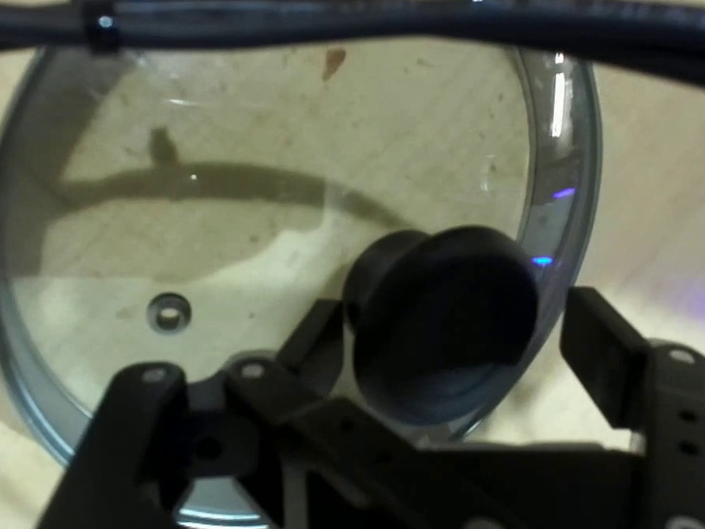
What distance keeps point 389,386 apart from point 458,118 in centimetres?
10.8

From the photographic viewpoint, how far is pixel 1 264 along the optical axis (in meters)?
0.166

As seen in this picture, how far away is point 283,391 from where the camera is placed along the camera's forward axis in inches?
4.30

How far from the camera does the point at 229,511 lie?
0.218 metres

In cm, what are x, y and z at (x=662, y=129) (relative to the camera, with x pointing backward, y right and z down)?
(-28.6, 15.2, -6.6)

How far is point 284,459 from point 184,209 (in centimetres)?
11.3

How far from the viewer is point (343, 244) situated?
0.720ft

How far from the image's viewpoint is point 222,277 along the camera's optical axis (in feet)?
0.664

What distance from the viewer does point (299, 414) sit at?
96 millimetres

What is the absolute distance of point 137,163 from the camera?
174mm

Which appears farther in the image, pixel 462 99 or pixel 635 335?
pixel 462 99

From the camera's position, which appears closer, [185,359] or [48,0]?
[48,0]

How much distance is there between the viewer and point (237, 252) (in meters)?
0.202

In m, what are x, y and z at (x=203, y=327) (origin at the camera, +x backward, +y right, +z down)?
(-0.206, -0.053, 0.023)

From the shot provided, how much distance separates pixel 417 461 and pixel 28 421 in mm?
146

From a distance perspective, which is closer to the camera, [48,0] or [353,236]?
[48,0]

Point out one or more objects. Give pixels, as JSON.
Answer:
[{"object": "clear glass lid", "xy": [262, 111]}]

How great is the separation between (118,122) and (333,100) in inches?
2.72
